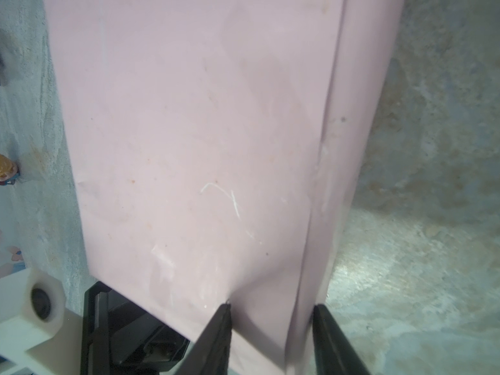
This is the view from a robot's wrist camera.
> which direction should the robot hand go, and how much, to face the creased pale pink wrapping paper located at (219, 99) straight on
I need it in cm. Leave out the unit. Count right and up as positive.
-2.0, 8.1
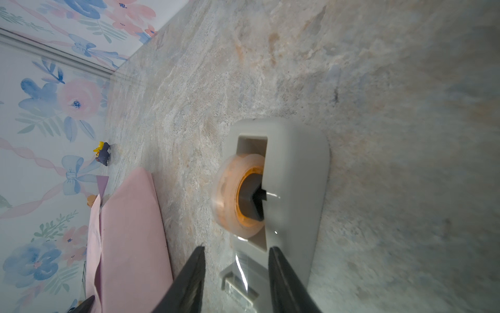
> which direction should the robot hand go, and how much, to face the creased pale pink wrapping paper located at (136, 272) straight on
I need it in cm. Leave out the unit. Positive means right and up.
-12.9, -12.9
